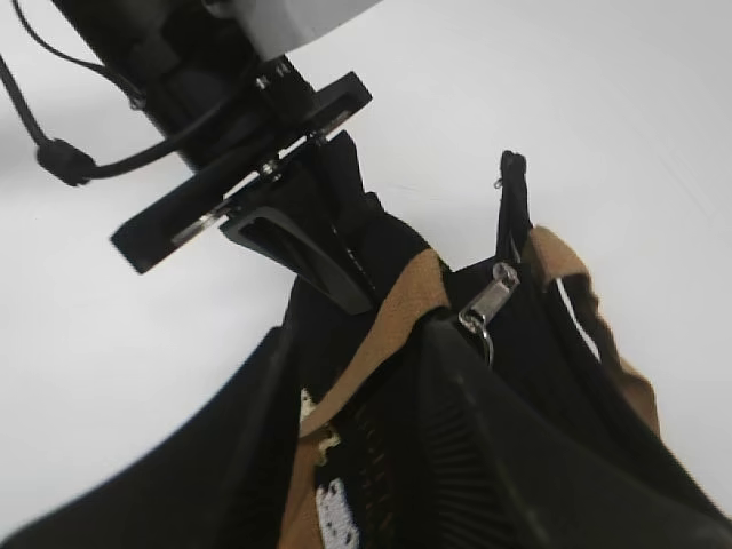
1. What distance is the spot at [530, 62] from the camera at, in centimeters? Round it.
Approximately 52 centimeters
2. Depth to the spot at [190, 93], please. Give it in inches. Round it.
Approximately 8 inches
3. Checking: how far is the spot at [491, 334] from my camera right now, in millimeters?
Approximately 198 millimeters
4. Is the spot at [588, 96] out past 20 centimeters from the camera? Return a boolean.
True
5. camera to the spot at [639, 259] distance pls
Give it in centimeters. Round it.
Approximately 41 centimeters
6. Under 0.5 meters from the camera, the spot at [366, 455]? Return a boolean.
True
